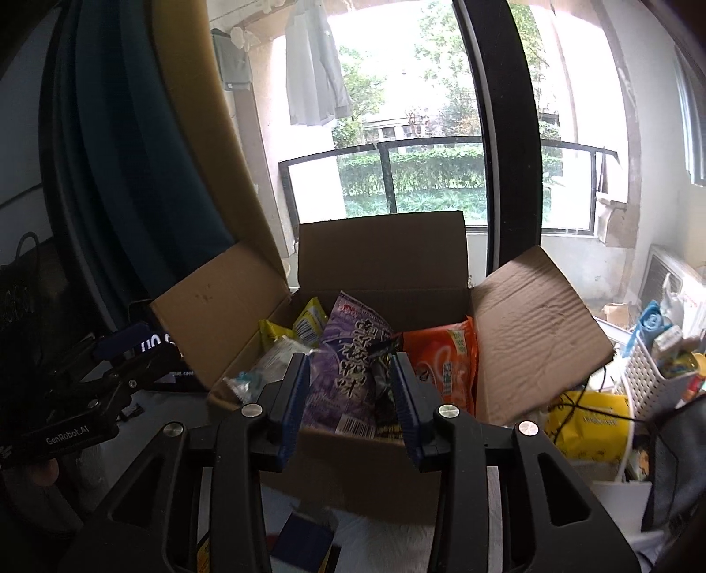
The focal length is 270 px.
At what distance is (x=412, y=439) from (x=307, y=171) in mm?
1970

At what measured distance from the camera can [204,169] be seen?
298mm

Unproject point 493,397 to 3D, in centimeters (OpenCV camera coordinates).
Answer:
(11.9, 9.0, 18.9)

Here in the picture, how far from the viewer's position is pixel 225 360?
0.29 metres

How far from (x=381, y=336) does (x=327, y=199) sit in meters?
1.70

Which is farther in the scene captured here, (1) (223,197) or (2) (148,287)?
(2) (148,287)

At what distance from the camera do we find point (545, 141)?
1.24 metres

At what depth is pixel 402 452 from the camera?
177 millimetres

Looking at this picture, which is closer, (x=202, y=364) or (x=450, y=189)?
(x=202, y=364)

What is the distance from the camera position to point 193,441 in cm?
6.2

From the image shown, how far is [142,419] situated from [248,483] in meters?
0.51

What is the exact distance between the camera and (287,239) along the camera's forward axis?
2.00 m

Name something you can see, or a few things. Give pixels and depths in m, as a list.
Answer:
- cardboard box (375,459): 0.184 m
- purple bag (349,366): 0.293 m

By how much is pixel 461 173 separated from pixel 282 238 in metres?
1.34

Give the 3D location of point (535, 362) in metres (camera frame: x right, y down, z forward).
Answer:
(0.152, 0.060, 0.178)

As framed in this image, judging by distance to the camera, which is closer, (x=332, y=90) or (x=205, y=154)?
(x=205, y=154)

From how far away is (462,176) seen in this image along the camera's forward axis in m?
1.54

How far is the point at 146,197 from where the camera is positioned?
33.1 cm
